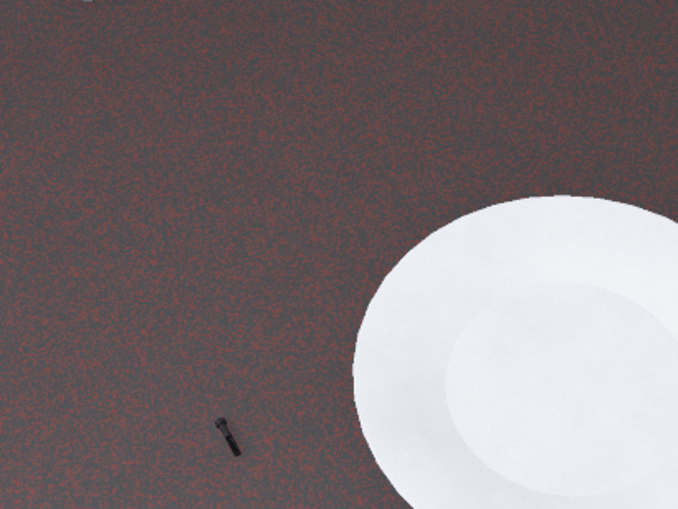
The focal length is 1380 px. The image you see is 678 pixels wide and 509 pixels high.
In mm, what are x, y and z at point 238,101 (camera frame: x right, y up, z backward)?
(-63, 96, -870)

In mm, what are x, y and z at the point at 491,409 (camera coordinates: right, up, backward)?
(81, -82, -727)

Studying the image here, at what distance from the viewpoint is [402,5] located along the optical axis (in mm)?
909

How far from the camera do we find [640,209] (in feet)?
2.546

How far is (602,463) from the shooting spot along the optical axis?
705 millimetres

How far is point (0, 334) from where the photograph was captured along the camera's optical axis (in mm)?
781

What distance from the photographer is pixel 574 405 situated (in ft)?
2.379

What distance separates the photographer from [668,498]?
68.5 centimetres

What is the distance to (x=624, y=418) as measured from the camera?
0.719 metres

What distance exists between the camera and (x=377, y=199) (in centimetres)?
81.8

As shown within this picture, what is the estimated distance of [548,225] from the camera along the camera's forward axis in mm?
780

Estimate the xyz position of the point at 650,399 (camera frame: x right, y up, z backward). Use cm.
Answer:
(16.5, -7.6, -72.4)
